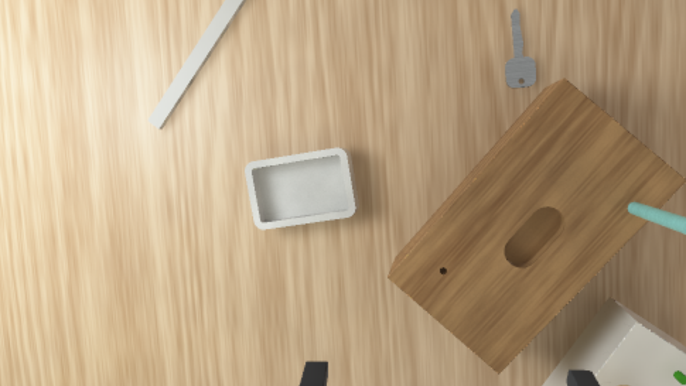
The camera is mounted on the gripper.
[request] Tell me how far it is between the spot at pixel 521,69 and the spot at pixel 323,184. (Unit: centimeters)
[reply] 16.2 cm
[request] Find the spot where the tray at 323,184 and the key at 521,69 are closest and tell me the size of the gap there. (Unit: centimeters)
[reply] 12.1 cm
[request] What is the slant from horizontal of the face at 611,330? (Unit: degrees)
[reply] 90°
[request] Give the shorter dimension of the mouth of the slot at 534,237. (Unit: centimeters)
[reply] 2.1 cm
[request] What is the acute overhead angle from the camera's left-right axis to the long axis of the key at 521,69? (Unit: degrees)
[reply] 84°
